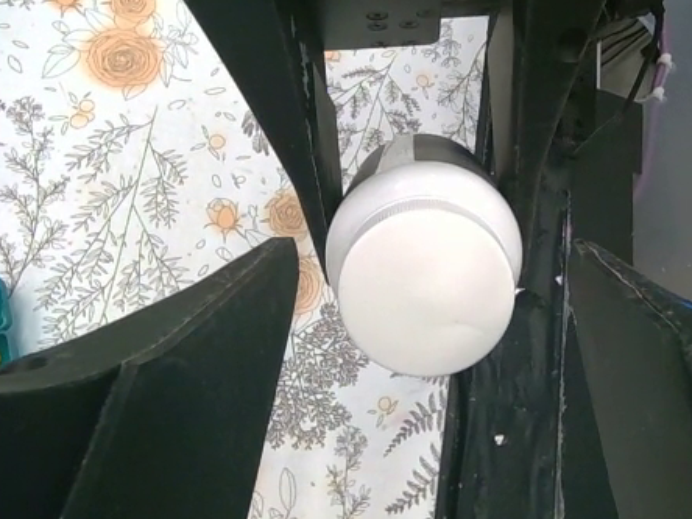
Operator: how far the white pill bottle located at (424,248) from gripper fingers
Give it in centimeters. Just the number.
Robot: 2.0
